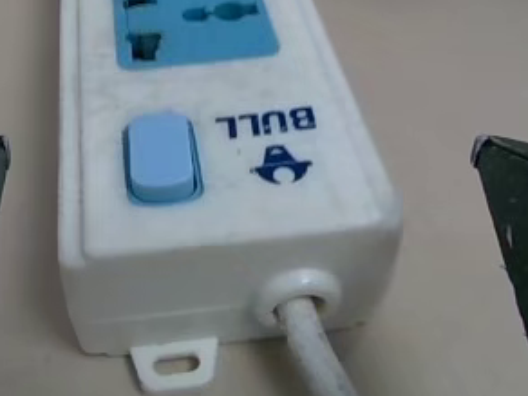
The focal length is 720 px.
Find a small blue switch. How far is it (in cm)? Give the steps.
Location: (161, 163)
Edges: (126, 163), (195, 153)
Apparent size = sqrt((195 - 126)^2 + (163 - 153)^2) = 70 px
Physical size ≈ 1.2 cm
Depth = focal length * physical size / apparent size = 720 * 1.2 / 70 = 12.3 cm
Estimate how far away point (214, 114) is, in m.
0.13
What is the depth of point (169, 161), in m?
0.12
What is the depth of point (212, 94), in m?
0.14
